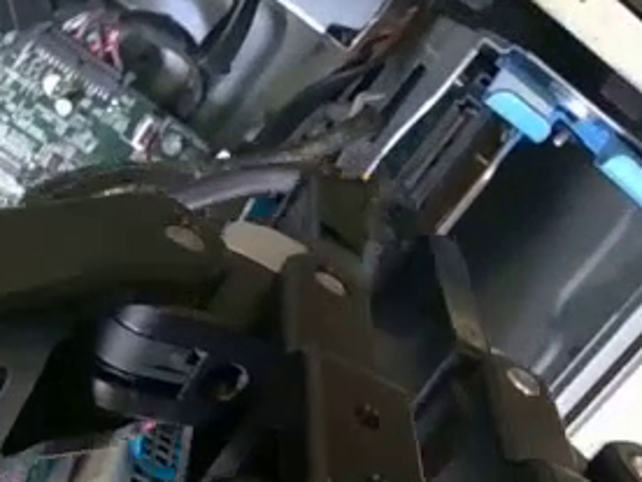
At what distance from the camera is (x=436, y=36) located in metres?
0.241

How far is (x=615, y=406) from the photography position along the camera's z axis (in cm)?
41.7

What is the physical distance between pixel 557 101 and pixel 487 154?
0.80 inches

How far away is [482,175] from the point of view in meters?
0.220

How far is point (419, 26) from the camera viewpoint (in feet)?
0.840

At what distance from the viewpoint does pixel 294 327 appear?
105 mm

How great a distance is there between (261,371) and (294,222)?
0.128 feet

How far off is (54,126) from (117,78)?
3.1 cm

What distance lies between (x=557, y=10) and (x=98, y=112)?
0.649ft

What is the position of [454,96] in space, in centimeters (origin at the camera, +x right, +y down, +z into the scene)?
(3.1, -3.3, 21.4)

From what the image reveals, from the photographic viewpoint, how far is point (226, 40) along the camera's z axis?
0.261m

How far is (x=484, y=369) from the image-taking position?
123 millimetres

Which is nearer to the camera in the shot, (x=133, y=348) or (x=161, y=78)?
(x=133, y=348)

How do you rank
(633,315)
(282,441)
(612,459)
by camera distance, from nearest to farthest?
(282,441)
(612,459)
(633,315)

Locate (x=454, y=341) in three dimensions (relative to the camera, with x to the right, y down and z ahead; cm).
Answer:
(1.9, 1.4, 12.9)

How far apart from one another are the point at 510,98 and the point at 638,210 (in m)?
0.067

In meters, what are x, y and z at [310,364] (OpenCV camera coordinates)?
(-0.001, 0.013, 0.095)

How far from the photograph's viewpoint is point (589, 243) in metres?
0.261

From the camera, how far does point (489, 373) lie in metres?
0.121

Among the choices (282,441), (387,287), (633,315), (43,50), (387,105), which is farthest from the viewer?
(43,50)

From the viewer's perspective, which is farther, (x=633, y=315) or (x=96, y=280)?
(x=633, y=315)

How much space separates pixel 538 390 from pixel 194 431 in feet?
0.152

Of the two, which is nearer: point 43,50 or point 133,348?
point 133,348
